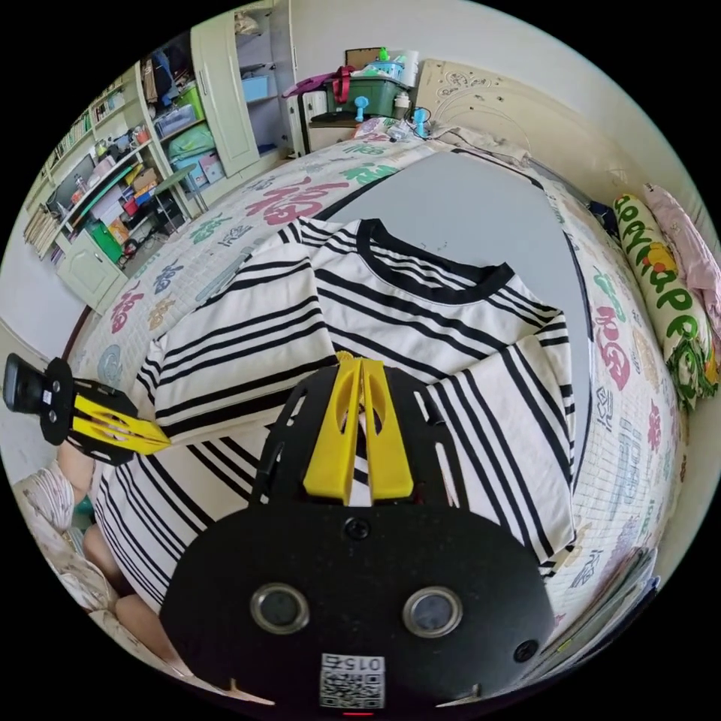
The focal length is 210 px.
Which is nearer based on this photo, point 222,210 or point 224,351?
point 224,351

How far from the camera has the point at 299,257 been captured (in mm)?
342

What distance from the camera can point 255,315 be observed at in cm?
30.7

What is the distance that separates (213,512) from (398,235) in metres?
0.55

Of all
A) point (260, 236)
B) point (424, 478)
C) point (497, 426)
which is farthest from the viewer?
point (260, 236)

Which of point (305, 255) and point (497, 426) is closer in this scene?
point (497, 426)

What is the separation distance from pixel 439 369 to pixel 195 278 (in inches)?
20.99

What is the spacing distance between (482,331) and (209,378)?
40.9cm

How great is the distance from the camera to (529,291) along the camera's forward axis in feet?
0.98

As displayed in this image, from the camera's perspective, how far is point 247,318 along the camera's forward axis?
0.31 m

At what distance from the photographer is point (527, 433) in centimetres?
22.2

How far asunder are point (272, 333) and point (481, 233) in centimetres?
49.1

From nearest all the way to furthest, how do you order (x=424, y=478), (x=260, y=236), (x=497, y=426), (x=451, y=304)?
(x=424, y=478)
(x=497, y=426)
(x=451, y=304)
(x=260, y=236)

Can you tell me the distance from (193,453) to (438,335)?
37.8cm

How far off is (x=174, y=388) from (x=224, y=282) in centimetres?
22.8

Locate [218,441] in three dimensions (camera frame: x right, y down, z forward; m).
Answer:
(-0.183, 0.102, 0.231)

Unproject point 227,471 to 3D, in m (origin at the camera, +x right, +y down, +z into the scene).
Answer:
(-0.164, 0.135, 0.217)

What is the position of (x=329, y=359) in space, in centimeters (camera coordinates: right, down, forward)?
(-3.6, -0.6, 26.8)

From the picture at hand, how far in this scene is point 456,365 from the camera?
261 mm

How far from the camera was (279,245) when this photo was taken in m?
0.35

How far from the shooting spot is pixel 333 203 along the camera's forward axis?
465 millimetres

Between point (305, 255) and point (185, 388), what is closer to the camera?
point (185, 388)

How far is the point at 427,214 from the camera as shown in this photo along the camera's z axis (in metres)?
0.41
